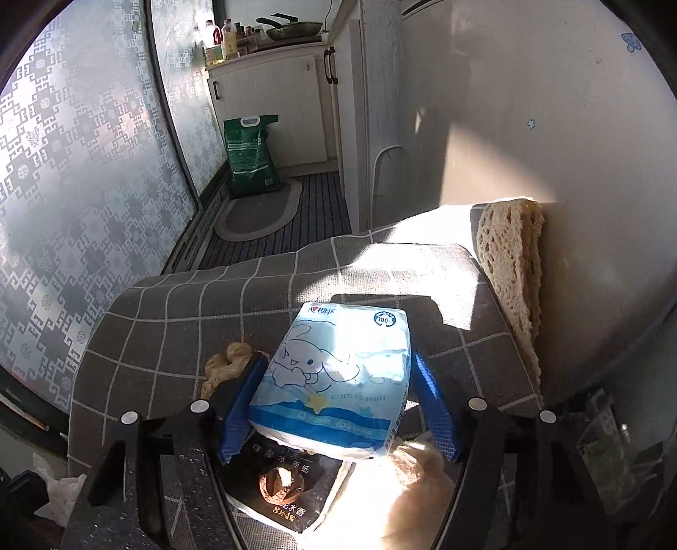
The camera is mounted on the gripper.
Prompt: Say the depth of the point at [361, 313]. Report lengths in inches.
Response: Roughly 5 inches.

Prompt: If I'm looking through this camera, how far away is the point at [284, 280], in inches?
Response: Roughly 7 inches.

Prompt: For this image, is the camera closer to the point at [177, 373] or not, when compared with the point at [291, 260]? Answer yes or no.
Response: Yes.

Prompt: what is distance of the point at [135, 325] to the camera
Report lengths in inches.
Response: Roughly 6 inches.

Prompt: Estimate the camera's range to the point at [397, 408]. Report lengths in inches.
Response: Roughly 3 inches.

